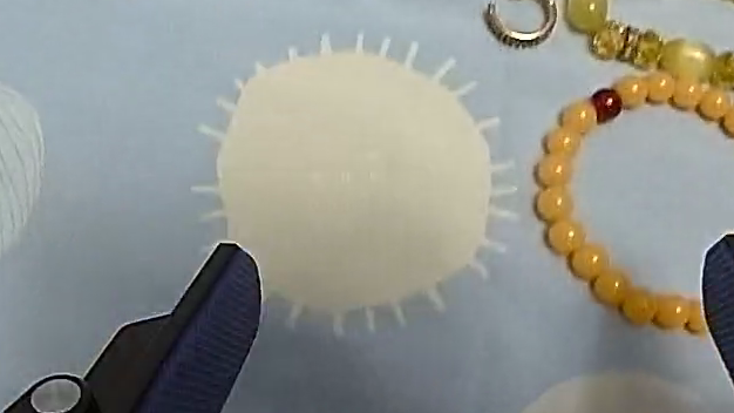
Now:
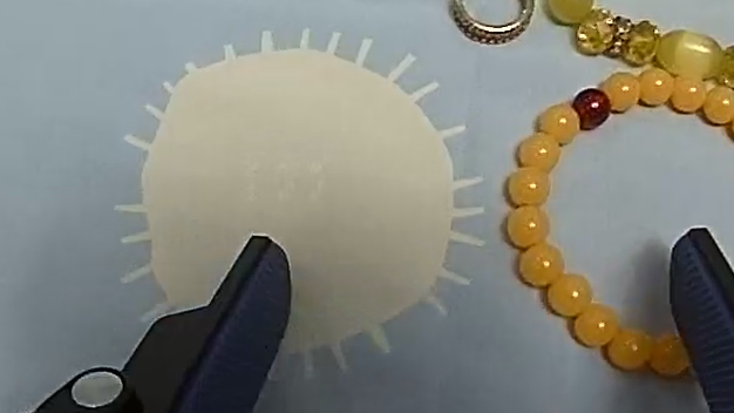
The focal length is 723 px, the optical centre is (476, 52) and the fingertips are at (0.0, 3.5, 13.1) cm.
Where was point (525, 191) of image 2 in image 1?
[552, 174]
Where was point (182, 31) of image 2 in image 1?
[248, 34]
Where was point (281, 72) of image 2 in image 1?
[339, 71]
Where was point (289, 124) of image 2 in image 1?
[347, 117]
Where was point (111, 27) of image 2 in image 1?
[181, 30]
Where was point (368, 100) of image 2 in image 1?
[416, 96]
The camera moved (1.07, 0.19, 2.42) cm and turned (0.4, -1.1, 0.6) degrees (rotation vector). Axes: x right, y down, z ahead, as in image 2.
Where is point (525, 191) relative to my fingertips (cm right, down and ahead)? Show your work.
Match in image 1: (552, 174)
Lens distortion: small
With the camera's turn undone = (552, 174) rotated by (-0.4, 1.1, -0.6) degrees = (567, 179)
Parallax in x = 567 − 525 = 42 px
Pixels from centre = 567 − 476 = 91 px
Depth = (focal length × move right − pixels from centre × move ahead) / parallax = (723 × 1.07 − 91 × 2.42) / 42 = (773.61 − 220.22) / 42 = 553.39 / 42 = 13.2 cm
Right of the camera = (x − centre x) × depth / focal length = (525 − 476) × 13.2 / 723 = 0.9 cm
Down from the camera = (y − centre y) × depth / focal length = (191 − 52) × 13.2 / 723 = 2.5 cm
From the fingertips = (right, down, depth) − fingertips = (0.9, 2.5, 13.2) − (0.0, 3.5, 13.1) = (0.9, -1.0, 0.1) cm
Between the fingers? yes
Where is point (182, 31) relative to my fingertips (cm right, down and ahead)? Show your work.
Match in image 1: (248, 34)
Lens distortion: too large to triangulate
Estimated depth ≈ 14.6 cm
Right of the camera ≈ -6.3 cm
Down from the camera ≈ -0.5 cm
From the fingertips = (right, down, depth) − fingertips = (-6.3, -0.5, 14.6) − (0.0, 3.5, 13.1) = (-6.3, -4.0, 1.5) cm
Between the fingers? no
